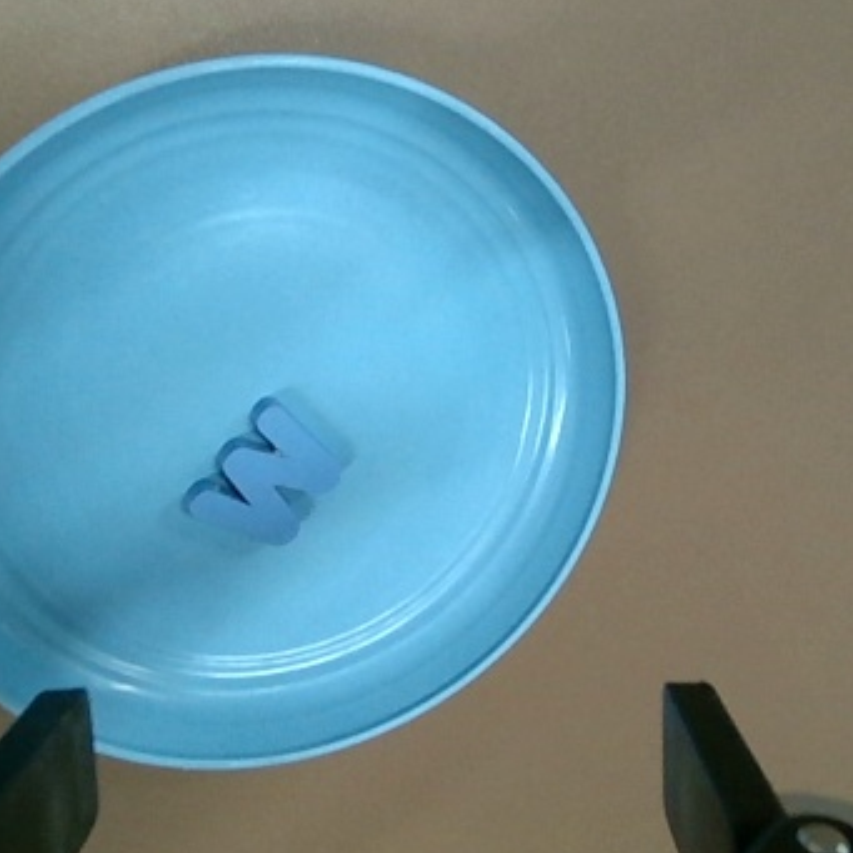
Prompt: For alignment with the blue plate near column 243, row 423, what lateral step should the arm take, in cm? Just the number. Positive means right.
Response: -4.4

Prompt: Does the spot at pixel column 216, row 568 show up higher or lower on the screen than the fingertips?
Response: higher

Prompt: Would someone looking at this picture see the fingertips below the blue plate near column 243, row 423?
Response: yes

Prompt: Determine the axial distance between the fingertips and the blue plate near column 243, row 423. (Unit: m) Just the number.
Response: 0.110

